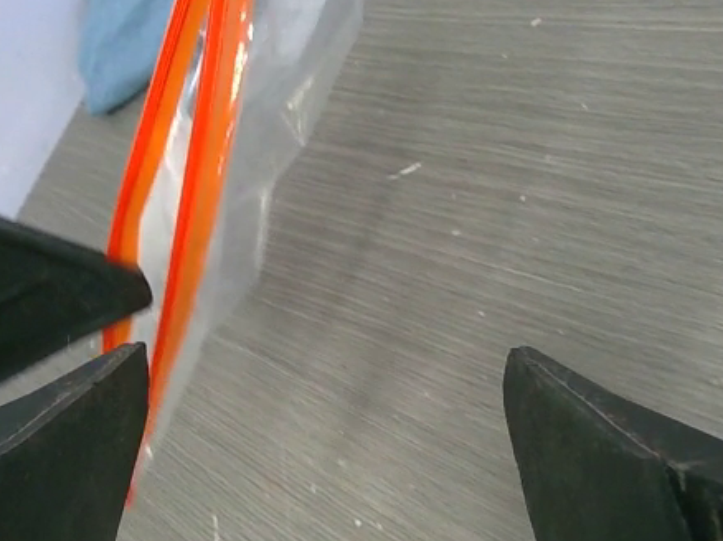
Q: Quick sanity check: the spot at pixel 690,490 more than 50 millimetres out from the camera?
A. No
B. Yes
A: B.
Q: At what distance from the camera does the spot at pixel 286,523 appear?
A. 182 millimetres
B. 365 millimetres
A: B.
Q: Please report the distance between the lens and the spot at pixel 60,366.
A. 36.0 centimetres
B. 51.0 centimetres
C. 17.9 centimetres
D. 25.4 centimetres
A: B.
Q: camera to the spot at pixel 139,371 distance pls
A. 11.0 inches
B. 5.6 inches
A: B.
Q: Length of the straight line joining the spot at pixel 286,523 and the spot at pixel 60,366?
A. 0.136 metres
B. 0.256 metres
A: B.
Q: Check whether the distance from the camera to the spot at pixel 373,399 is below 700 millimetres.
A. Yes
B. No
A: A.
